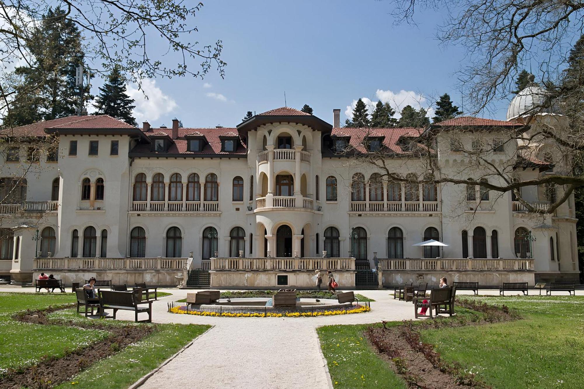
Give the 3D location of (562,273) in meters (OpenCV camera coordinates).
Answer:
(20.28, 5.90, 38.47)

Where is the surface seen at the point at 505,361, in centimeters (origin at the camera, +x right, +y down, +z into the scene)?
(392, 306, 942)

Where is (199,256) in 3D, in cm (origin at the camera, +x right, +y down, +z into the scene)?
(-676, 459, 3772)

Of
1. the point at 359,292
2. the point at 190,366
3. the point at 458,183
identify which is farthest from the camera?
the point at 359,292

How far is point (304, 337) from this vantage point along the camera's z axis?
42.9 feet

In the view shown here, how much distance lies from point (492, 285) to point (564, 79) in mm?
22697

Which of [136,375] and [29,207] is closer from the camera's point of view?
[136,375]

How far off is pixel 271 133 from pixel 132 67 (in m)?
27.5

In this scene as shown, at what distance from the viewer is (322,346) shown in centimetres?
1155

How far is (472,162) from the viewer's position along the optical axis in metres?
18.6

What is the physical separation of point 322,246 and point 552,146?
72.7ft

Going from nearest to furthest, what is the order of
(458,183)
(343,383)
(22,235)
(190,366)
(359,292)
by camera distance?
(343,383), (190,366), (458,183), (359,292), (22,235)

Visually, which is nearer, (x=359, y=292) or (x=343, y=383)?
(x=343, y=383)

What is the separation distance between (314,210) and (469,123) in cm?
1235

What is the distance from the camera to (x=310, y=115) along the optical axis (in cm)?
3553

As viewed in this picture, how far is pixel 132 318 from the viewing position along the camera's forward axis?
1644cm

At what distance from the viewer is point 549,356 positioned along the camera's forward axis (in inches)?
384

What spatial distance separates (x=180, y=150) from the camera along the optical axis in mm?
39219

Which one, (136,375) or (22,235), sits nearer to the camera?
(136,375)

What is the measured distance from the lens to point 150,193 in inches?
1510

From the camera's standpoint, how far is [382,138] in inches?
1519

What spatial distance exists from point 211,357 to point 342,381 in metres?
3.31

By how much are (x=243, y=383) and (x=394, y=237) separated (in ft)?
100.0
